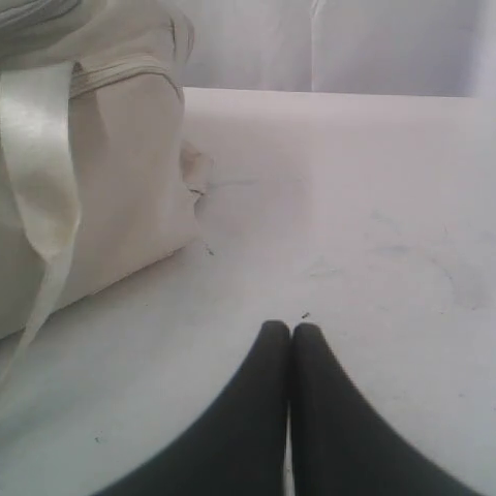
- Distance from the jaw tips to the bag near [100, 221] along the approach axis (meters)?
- 0.198 meters.
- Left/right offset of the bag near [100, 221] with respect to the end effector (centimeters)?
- 11.5 centimeters left to line up with the bag near [100, 221].
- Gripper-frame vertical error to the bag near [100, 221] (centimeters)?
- For the arm to point straight at the bag near [100, 221], its up/down shift in the end effector's frame is 3.6 centimeters down.
